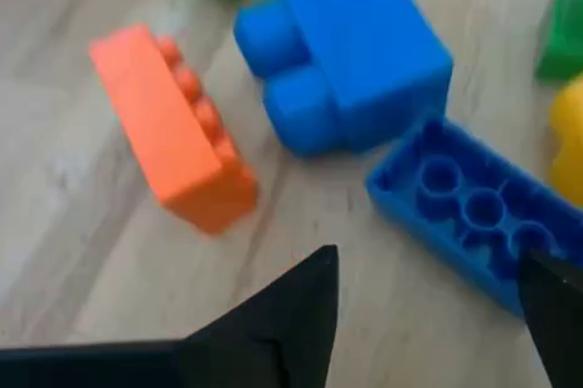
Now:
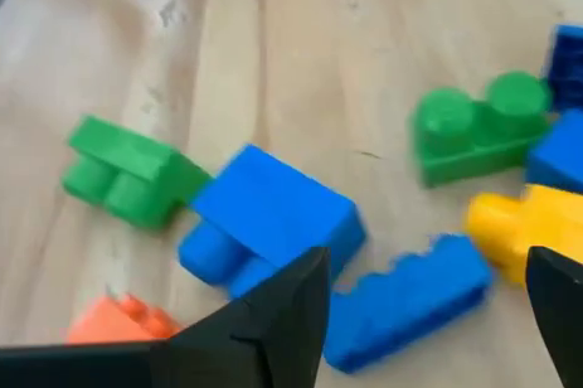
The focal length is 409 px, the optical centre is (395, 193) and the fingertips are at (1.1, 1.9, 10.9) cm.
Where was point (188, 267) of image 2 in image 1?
[240, 44]
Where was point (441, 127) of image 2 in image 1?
out of view
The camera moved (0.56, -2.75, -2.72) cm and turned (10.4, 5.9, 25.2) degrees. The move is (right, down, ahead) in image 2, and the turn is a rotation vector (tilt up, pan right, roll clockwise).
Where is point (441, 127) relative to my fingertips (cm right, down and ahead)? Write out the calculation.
In image 1: out of view, so can't triangulate
Depth ≈ 17.2 cm
Right of the camera = (x - centre x) × depth / focal length = (441 - 395) × 17.2 / 409 = 1.9 cm
Down from the camera = (y - centre y) × depth / focal length = (127 - 193) × 17.2 / 409 = -2.8 cm
From the fingertips = (right, down, depth) - fingertips = (1.9, -2.8, 17.2) - (1.1, 1.9, 10.9) = (0.8, -4.7, 6.3) cm
If I closed now, would that point be between the fingertips? no
